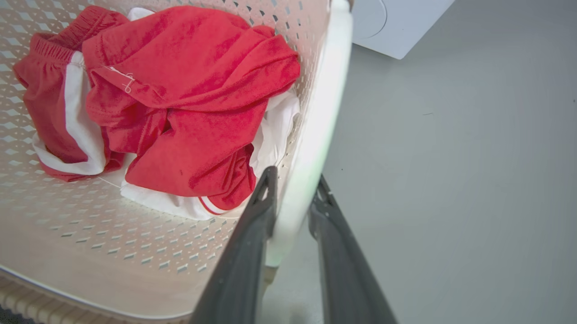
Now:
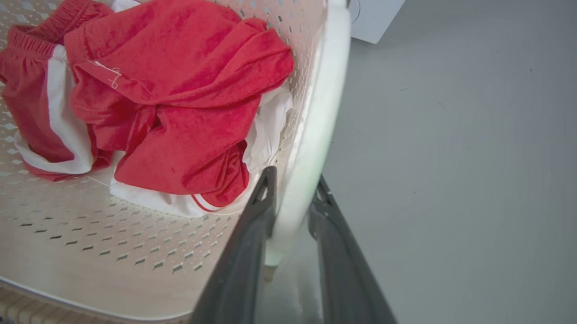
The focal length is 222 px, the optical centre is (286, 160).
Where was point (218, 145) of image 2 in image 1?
moved
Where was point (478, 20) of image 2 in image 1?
out of view
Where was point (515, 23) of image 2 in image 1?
out of view
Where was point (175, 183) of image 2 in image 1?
moved
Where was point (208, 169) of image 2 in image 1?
moved
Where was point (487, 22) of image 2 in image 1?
out of view
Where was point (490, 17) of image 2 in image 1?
out of view
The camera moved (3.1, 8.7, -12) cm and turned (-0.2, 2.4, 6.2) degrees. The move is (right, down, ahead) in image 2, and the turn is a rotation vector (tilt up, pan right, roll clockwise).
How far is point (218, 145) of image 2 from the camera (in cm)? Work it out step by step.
Match in image 1: it moved, so can't triangulate
Estimated depth ≈ 19.5 cm
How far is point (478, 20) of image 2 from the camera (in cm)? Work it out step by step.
Match in image 1: out of view, so can't triangulate
Estimated depth ≈ 42.7 cm
